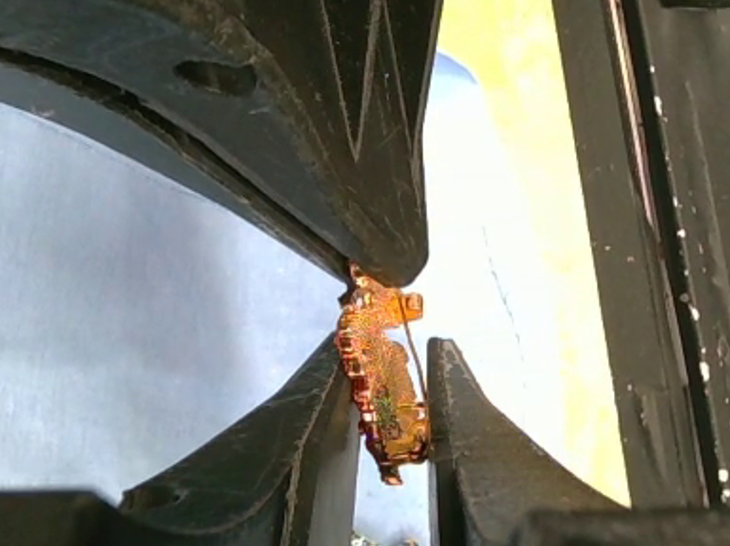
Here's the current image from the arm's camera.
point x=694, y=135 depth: 30.7 centimetres.
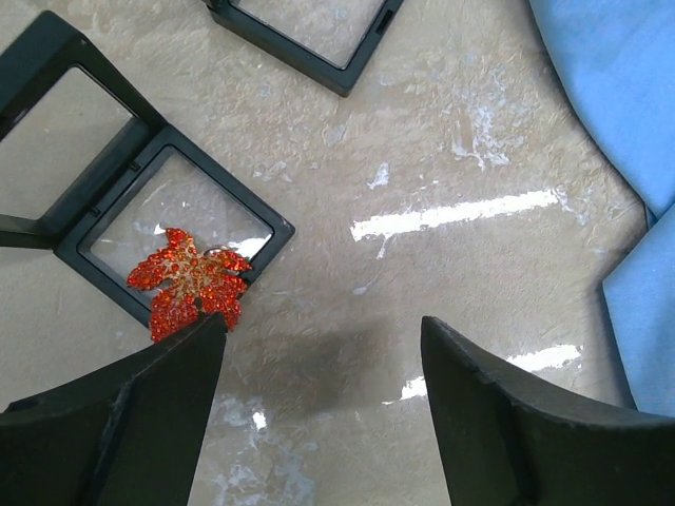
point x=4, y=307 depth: 16.6 centimetres.
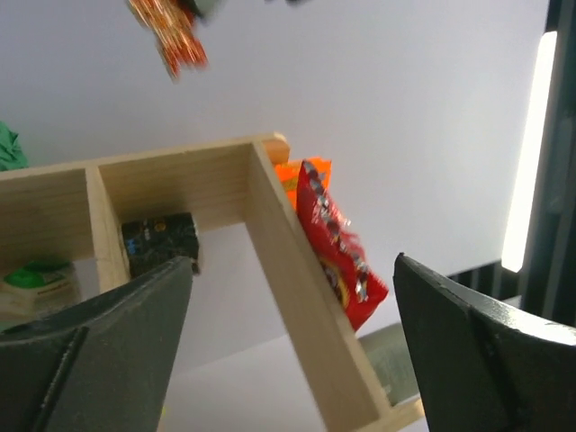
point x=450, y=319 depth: 9.6 centimetres.
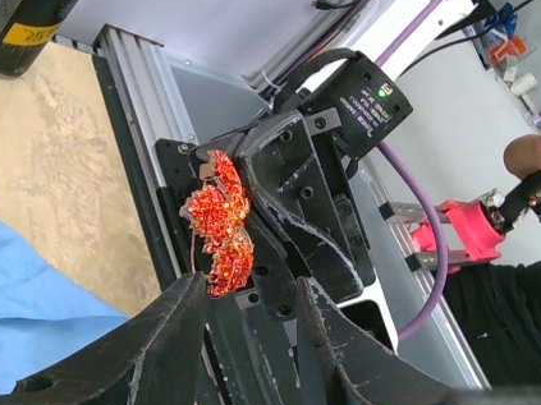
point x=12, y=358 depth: 37.5 centimetres.
